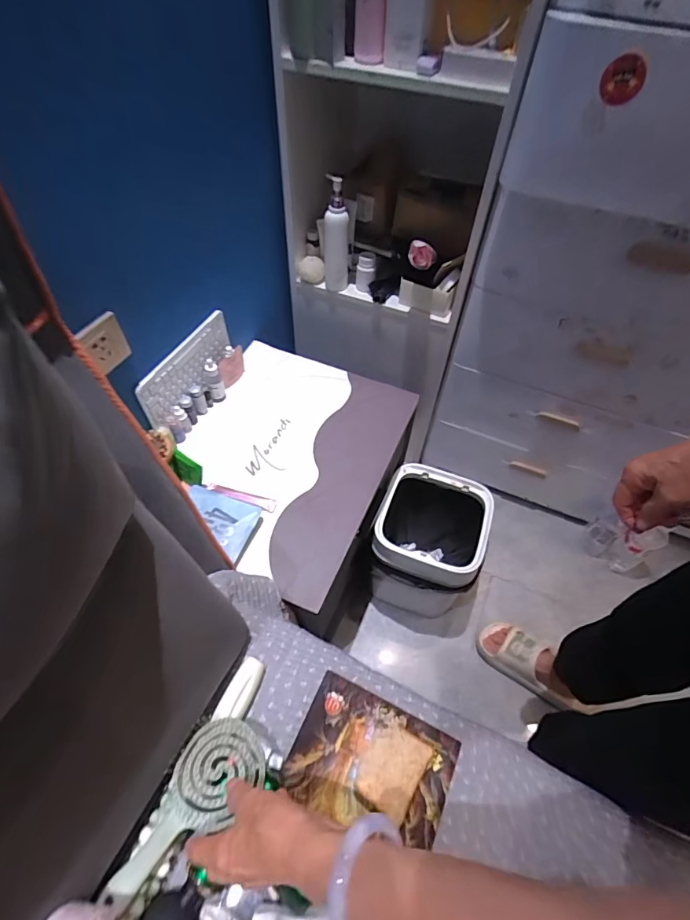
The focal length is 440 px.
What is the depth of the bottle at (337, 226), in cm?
91.4
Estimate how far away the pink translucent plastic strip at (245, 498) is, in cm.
76.4
